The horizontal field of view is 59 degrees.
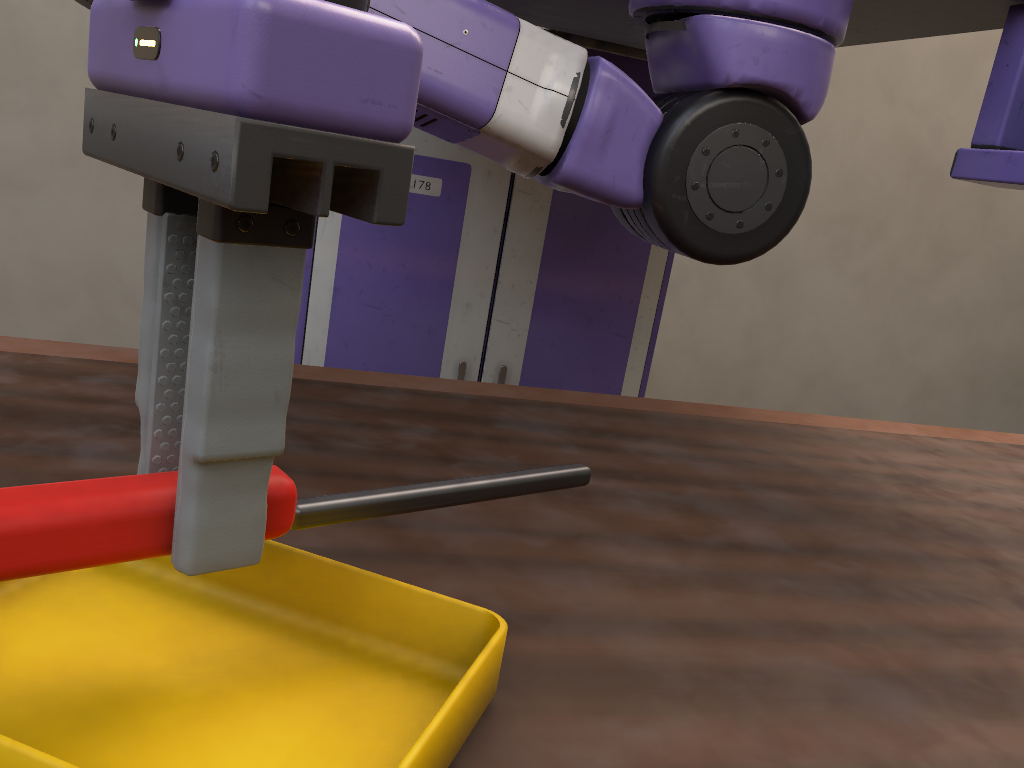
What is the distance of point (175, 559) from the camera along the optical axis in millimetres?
255

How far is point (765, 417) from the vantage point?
0.785 m

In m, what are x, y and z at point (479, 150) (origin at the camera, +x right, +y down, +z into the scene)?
(-0.022, -0.162, 0.621)

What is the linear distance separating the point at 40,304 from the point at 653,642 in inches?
71.29

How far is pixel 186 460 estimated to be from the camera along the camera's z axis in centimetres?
24.6

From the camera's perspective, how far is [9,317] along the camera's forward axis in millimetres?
1830

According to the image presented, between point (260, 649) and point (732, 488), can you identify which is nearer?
point (260, 649)

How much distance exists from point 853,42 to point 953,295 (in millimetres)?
1768

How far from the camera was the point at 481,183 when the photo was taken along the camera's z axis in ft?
3.700

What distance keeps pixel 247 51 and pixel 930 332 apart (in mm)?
2535

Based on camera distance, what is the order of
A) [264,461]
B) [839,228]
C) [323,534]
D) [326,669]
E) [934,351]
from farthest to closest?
[934,351], [839,228], [323,534], [326,669], [264,461]

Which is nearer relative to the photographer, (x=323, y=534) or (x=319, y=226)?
(x=323, y=534)

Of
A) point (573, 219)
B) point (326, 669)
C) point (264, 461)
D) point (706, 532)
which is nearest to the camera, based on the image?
point (264, 461)

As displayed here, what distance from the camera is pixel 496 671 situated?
0.983ft

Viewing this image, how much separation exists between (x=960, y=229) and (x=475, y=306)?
5.694 ft

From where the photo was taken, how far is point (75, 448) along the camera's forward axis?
0.462 m

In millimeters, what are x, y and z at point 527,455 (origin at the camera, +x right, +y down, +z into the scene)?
(10, 46, 574)

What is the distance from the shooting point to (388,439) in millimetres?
559

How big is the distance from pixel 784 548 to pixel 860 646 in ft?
0.331

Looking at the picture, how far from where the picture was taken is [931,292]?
2.392 metres

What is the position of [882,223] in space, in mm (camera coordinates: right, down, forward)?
(947, -410, 2294)

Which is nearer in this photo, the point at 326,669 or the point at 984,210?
the point at 326,669

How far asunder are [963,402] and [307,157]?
2.669m
